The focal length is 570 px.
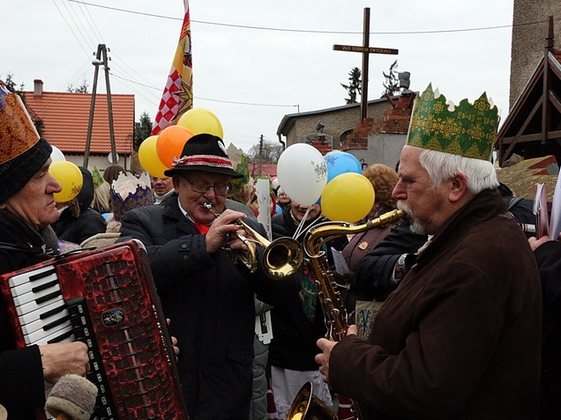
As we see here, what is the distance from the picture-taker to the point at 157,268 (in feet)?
9.03

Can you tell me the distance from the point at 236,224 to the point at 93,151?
30.7m

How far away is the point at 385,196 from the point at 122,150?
2940 centimetres

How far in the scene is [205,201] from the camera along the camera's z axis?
3137 millimetres

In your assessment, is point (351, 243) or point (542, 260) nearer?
point (542, 260)

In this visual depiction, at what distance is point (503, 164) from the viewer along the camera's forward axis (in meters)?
12.2

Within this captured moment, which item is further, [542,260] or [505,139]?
[505,139]

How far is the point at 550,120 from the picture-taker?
33.7ft

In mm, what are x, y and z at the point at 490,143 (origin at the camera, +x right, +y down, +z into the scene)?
(868, -273, 2349)

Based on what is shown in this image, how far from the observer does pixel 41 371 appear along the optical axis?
182 centimetres

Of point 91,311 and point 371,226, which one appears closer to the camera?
point 91,311

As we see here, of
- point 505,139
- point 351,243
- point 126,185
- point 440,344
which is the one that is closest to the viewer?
point 440,344

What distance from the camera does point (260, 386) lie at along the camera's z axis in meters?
3.69

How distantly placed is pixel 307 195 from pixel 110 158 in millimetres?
25506

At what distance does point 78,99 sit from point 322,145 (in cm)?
2767

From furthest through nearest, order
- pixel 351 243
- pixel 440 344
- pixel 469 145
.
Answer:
pixel 351 243
pixel 469 145
pixel 440 344

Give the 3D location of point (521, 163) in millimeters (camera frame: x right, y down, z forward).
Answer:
(2601, -505, 6143)

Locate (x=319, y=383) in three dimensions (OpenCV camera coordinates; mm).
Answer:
(303, 1344, 4383)

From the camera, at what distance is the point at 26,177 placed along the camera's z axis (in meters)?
2.06

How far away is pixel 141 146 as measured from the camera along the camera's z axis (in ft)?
14.8

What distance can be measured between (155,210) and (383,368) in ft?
5.64

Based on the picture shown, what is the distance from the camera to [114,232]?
16.2 feet

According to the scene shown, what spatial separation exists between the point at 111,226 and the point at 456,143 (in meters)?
3.58
